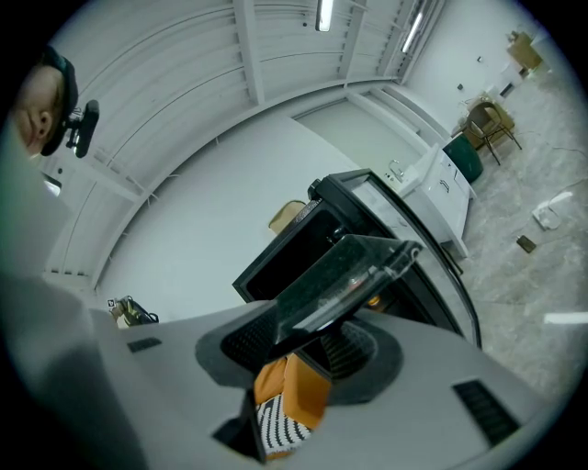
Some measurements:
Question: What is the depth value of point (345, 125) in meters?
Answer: 1.78

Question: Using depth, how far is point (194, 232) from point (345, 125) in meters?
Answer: 2.50

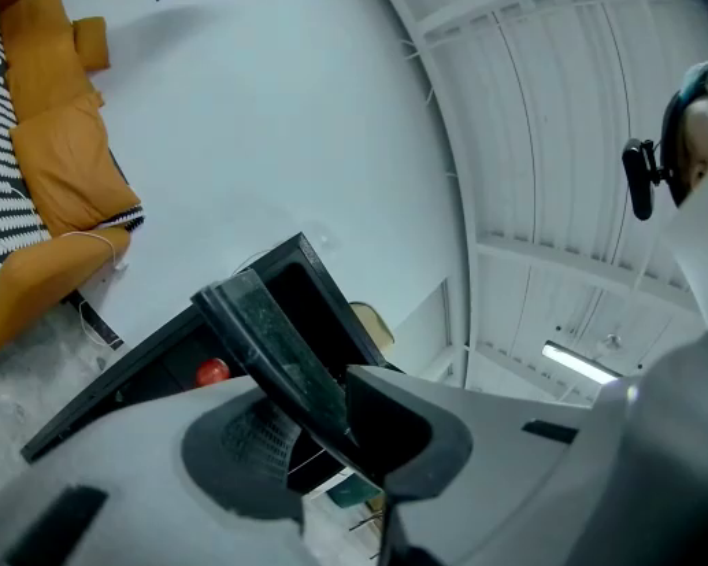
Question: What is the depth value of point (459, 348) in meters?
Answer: 3.19

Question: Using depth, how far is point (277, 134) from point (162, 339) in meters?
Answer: 0.98

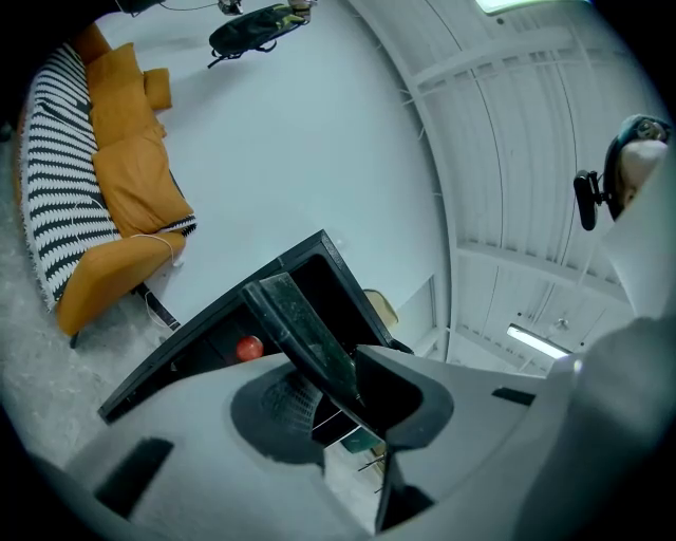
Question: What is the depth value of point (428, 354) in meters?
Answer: 3.33

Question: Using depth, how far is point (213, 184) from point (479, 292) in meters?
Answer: 3.17

